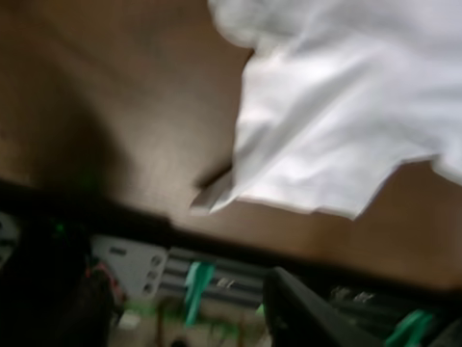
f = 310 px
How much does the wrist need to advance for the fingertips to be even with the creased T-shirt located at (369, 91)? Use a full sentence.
Projected onto the approach axis, the distance from the fingertips to the creased T-shirt located at (369, 91) comes to 0.156 m.
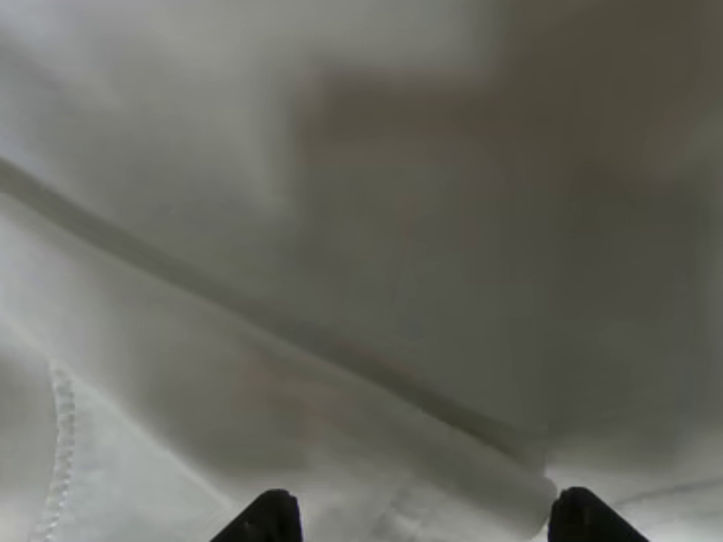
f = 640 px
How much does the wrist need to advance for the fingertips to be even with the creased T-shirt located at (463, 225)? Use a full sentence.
Projected onto the approach axis, the distance from the fingertips to the creased T-shirt located at (463, 225) comes to 0.027 m.
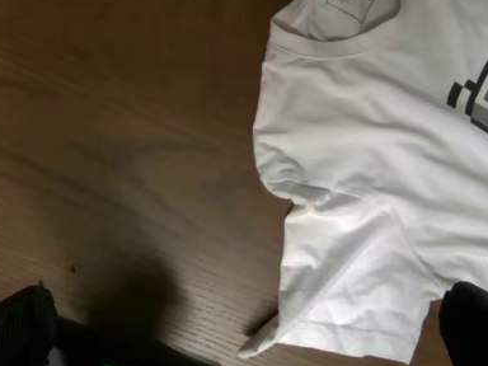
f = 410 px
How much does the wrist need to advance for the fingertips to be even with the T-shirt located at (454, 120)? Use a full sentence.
Projected onto the approach axis, the distance from the fingertips to the T-shirt located at (454, 120) comes to 0.265 m.
